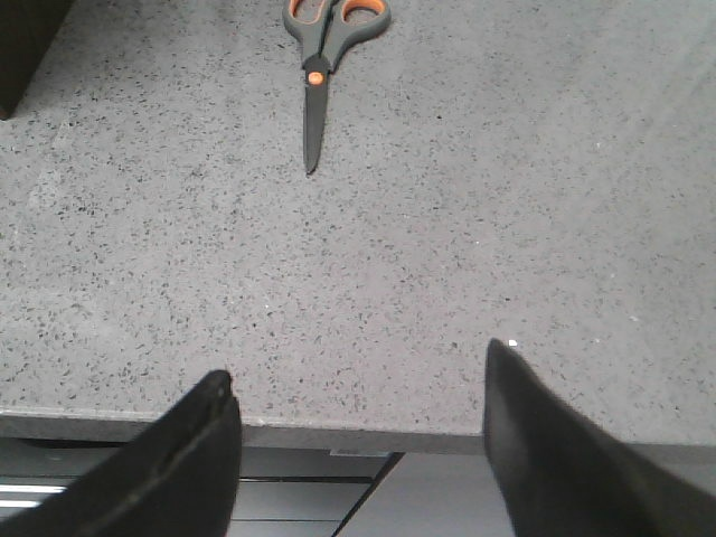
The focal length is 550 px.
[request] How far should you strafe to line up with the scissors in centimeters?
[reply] left by 2.6
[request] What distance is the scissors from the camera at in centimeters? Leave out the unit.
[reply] 40.4
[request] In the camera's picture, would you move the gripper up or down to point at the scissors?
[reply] up
